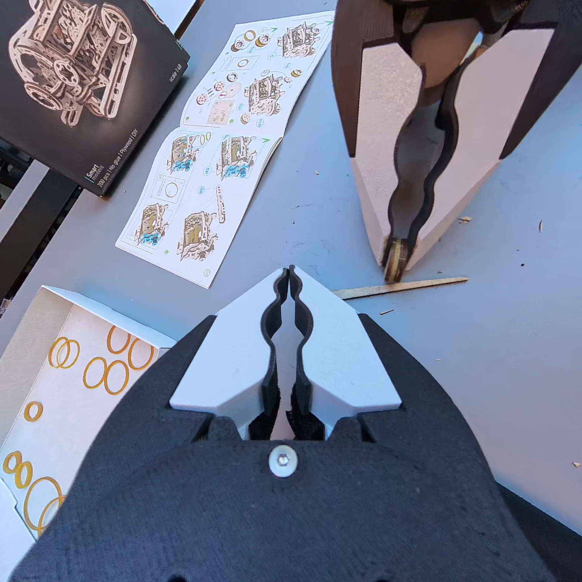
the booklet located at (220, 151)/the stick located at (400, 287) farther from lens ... The booklet.
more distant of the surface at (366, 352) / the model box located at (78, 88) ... The model box located at (78, 88).
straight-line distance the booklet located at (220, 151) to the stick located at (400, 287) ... 209 millimetres.
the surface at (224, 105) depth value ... 256 millimetres.
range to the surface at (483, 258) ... 145 millimetres.
